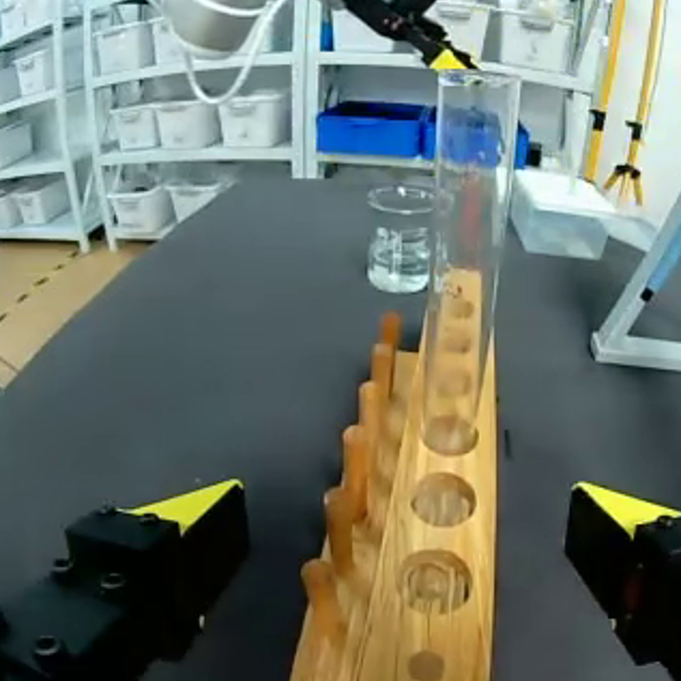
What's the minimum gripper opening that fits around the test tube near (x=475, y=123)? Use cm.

1.9

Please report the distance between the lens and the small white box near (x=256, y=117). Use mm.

1679

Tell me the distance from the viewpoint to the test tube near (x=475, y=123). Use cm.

9.8

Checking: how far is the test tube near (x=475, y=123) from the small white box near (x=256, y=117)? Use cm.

191.1

